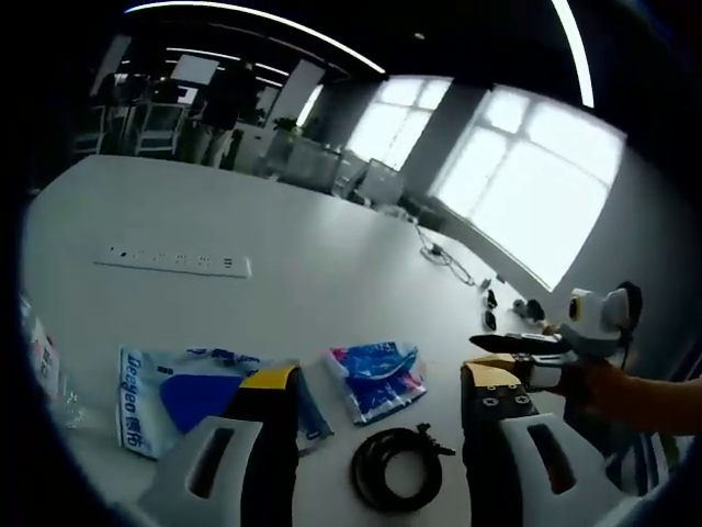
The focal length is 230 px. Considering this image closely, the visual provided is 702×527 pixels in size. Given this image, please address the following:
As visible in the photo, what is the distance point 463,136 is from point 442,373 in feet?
8.760

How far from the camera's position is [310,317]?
0.334 metres

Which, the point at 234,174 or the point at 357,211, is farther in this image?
the point at 357,211

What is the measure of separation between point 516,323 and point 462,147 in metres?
2.240

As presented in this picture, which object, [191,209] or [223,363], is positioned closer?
[223,363]

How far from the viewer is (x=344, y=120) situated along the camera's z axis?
4.119 m

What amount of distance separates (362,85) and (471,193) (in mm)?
3746

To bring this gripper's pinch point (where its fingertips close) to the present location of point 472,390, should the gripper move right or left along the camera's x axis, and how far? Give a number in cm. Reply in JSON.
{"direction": "right", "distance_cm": 4.5}

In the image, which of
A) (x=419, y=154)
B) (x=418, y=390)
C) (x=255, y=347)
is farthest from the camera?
(x=419, y=154)

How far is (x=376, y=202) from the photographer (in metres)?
1.988

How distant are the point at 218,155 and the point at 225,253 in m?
2.363

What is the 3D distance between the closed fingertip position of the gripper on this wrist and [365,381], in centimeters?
14.8

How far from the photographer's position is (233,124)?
1.731 m

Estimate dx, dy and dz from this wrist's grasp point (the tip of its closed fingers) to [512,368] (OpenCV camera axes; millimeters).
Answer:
(133, 41, 52)

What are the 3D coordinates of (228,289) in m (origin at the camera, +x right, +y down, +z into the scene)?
(-0.209, 0.026, 0.289)

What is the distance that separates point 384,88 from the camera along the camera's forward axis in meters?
3.399

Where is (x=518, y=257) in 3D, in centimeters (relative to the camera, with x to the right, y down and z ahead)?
(133.0, -12.4, 185.1)

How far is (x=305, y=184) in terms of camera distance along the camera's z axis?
1.774m

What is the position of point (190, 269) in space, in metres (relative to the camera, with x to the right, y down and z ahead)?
(-0.275, -0.002, 0.269)

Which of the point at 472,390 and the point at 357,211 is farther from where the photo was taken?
the point at 357,211

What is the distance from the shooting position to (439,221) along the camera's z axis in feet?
7.396

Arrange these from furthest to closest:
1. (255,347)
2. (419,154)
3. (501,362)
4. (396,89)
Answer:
(396,89) > (419,154) > (255,347) > (501,362)

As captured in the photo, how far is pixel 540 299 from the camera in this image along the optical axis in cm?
162.3

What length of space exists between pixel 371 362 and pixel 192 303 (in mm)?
253

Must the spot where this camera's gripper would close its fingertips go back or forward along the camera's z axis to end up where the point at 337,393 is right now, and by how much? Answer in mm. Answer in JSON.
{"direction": "forward", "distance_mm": 122}

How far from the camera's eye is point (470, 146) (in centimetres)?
221.3

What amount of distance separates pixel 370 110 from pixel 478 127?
2405 millimetres
